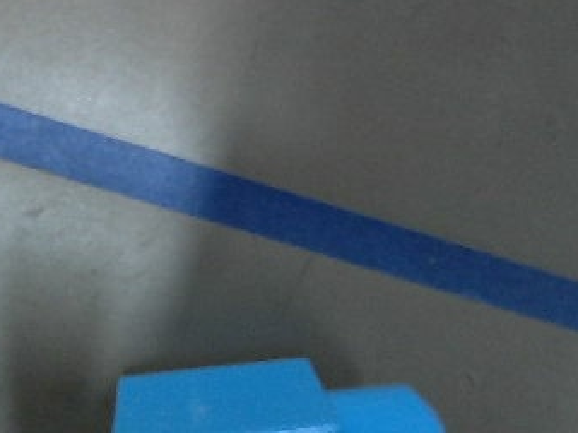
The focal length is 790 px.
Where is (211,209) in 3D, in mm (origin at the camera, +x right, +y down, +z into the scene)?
(-15, -1, 152)

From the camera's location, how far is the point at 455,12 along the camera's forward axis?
5.96 inches

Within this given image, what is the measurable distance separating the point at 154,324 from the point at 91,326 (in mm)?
12

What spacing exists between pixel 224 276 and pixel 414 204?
0.040 meters

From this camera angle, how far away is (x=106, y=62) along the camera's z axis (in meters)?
0.145

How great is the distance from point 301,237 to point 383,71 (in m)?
0.035

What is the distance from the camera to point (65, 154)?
14.7 cm

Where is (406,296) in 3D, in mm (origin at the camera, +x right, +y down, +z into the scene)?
(23, 16, 161)

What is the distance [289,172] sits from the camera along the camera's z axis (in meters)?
0.153

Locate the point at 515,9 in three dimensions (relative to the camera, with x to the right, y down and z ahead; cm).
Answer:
(4.2, -3.9, 15.3)

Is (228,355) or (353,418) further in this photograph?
(228,355)

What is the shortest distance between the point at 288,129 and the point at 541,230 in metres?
0.055

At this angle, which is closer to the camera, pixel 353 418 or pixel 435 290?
pixel 353 418

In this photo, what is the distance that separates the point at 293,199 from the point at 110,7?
4.9cm

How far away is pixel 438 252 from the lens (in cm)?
16.0

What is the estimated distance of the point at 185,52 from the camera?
146 millimetres

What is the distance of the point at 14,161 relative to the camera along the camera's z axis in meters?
0.146

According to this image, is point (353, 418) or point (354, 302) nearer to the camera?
point (353, 418)

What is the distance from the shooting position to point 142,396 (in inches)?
5.47

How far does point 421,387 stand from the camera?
0.165 meters

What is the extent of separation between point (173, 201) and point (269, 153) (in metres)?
0.021
